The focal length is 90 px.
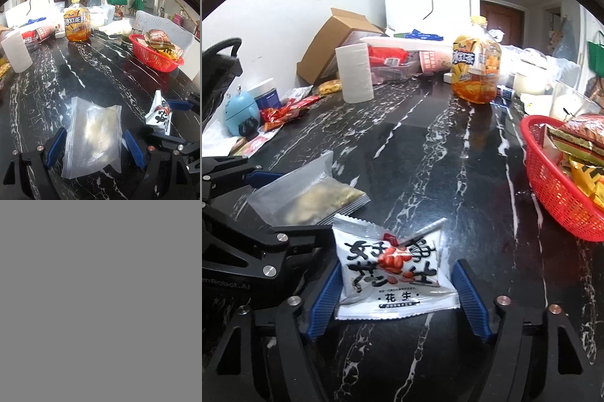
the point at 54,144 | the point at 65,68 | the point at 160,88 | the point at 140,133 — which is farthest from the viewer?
the point at 65,68

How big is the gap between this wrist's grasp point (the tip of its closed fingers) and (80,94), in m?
0.062

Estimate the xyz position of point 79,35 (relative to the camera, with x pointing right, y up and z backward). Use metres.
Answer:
(-0.074, 0.245, -0.293)

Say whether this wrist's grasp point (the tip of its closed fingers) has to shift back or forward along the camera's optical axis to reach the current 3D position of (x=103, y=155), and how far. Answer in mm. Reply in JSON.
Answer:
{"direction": "back", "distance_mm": 30}

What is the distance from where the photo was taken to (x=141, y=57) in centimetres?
20.9

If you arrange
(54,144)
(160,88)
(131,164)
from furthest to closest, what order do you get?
(160,88)
(131,164)
(54,144)

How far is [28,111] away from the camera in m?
0.132

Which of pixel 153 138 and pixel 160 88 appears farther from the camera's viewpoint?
pixel 160 88

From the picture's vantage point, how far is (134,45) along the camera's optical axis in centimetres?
20.9

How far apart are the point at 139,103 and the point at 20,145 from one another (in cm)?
20.8

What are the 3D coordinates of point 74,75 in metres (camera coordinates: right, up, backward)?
(-0.051, 0.051, -0.186)

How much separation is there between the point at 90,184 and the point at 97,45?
35.8cm

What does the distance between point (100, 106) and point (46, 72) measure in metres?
0.160

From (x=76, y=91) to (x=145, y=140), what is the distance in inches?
5.39

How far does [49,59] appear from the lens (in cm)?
23.7

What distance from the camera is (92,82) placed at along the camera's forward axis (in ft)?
0.576

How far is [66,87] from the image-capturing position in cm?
16.6

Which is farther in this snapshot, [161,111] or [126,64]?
[126,64]

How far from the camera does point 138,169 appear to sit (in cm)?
9.0

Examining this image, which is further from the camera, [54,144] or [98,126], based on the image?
[98,126]

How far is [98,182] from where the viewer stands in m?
0.081

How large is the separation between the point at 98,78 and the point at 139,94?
8.4 cm

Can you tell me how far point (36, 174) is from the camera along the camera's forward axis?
0.119 feet

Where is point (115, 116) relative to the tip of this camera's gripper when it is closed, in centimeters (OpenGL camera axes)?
(2.9, 1.7, -0.2)

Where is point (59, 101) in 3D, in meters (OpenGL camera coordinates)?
(-0.067, -0.001, -0.148)

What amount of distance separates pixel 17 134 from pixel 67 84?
13.2 centimetres

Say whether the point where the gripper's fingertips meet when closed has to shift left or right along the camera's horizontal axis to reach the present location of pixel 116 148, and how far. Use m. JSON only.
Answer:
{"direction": "right", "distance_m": 0.028}
